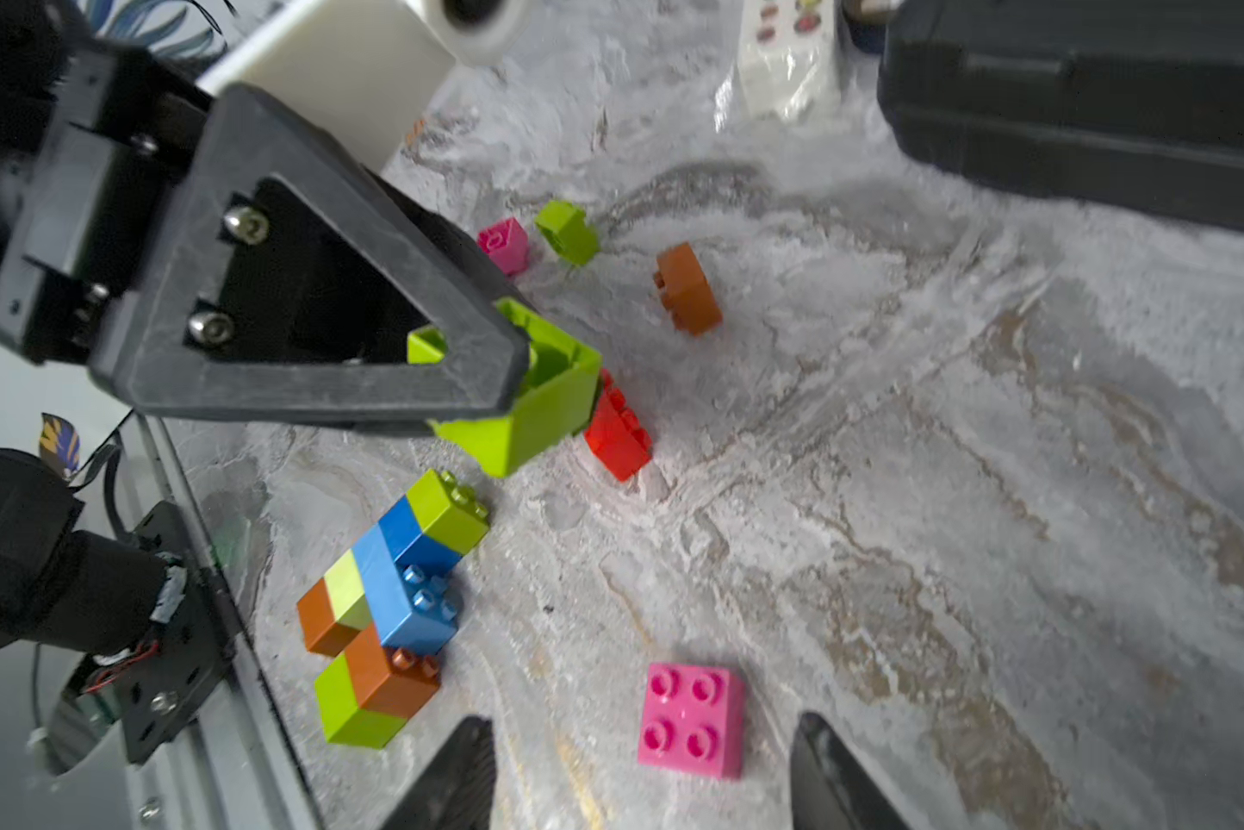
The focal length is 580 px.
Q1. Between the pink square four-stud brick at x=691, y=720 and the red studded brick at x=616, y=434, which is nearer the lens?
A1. The pink square four-stud brick.

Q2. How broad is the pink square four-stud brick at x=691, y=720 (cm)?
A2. ~3.6 cm.

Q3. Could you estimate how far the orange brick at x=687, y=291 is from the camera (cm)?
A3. ~29.0 cm.

